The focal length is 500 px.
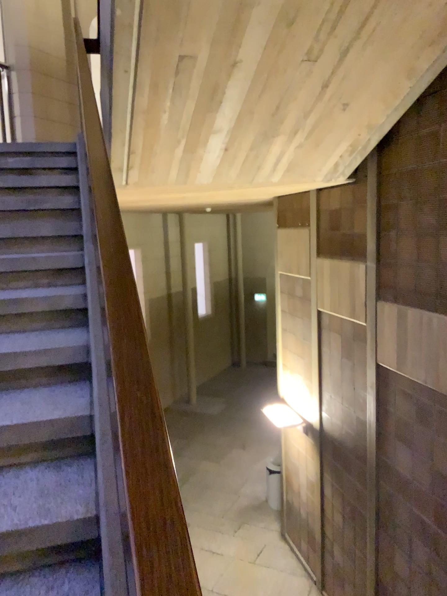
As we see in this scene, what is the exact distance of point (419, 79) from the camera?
135 inches

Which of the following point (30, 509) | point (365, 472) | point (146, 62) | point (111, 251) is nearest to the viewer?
point (111, 251)

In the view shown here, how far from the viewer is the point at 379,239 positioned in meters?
4.44

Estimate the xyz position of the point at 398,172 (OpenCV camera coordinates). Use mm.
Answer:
(1440, -977, 4098)

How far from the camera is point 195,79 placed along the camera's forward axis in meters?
3.10

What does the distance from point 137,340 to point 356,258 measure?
446cm

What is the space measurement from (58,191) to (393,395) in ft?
10.6

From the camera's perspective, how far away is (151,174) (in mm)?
4234

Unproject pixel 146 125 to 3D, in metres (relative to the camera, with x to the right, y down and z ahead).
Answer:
(-0.53, -1.15, 3.46)

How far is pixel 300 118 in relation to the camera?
367 cm

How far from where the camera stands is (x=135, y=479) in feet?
1.47

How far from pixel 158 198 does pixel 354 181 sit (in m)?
1.90

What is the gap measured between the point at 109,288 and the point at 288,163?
3927 millimetres

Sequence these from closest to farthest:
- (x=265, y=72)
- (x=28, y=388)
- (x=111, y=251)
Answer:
1. (x=111, y=251)
2. (x=28, y=388)
3. (x=265, y=72)

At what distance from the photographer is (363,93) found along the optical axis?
3.48m

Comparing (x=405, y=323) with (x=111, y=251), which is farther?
(x=405, y=323)

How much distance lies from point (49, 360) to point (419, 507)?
354 cm

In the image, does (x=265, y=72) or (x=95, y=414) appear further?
(x=265, y=72)

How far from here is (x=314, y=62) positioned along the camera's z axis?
10.2 feet

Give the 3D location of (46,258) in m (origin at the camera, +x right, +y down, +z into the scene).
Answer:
(-0.88, -0.17, 2.50)

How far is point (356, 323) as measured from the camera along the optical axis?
4887 millimetres

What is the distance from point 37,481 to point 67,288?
0.97 m

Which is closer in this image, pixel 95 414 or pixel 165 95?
pixel 95 414
